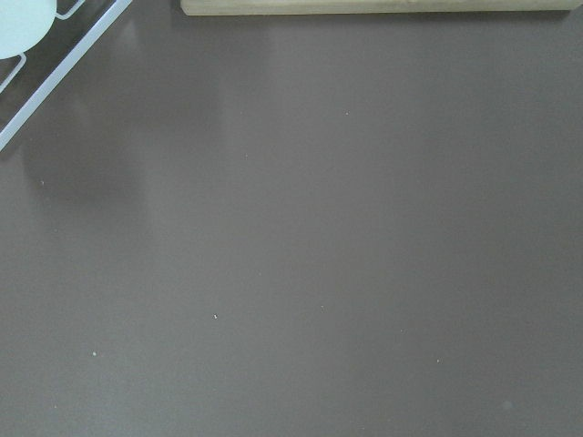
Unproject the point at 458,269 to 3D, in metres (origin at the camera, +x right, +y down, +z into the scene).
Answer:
(0.142, 0.041, 0.362)

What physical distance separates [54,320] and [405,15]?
0.395 metres

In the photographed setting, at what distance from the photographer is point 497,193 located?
36.1 centimetres

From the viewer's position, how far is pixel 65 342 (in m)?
0.363

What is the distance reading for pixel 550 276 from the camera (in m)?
0.363

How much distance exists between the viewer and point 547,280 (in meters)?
0.363

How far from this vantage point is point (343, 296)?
362 mm

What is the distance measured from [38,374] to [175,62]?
292mm

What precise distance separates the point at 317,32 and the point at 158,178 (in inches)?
7.19

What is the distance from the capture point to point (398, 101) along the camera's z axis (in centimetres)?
35.8

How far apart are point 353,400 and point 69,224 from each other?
28.6 cm

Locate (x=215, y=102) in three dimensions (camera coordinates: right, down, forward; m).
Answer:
(-0.065, -0.100, 0.358)

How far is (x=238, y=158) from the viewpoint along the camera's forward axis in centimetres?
35.9

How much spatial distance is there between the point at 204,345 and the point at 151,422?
3.22 inches

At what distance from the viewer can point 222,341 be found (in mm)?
363

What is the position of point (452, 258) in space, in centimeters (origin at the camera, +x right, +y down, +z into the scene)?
(13.7, 3.2, 36.2)

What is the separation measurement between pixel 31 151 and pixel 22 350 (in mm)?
171

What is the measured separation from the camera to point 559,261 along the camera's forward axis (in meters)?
0.362
